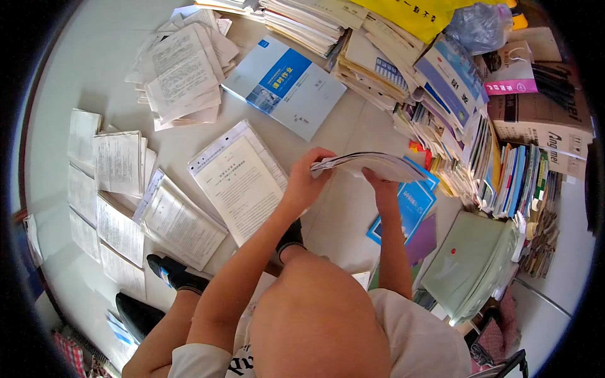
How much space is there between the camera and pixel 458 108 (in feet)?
1.200

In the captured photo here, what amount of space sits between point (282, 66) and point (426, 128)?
0.473 m

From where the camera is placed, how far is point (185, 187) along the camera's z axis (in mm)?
480

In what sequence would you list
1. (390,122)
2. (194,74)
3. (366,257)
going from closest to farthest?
1. (194,74)
2. (390,122)
3. (366,257)

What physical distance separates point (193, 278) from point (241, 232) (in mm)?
300

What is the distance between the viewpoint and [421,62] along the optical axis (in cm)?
35.6

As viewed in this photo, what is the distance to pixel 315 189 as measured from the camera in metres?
0.381

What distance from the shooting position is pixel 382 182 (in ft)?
1.418

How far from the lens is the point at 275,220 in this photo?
13.48 inches

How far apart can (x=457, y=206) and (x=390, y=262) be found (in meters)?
0.635

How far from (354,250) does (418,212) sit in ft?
1.036

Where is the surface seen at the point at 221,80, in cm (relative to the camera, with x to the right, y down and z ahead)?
(-23.2, -29.4, 43.1)

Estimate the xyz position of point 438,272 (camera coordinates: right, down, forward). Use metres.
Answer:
(0.635, 0.403, 0.704)

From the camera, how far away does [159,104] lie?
0.386 m

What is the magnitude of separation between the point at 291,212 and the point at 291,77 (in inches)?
14.93

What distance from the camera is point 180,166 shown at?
1.525 ft

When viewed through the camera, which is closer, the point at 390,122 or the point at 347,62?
the point at 347,62

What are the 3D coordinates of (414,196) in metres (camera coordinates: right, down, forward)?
(0.423, 0.031, 0.671)

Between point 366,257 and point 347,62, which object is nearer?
point 347,62

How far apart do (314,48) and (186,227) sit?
65.8 cm

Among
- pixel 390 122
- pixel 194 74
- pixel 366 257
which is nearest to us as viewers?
pixel 194 74

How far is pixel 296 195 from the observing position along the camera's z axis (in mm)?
359
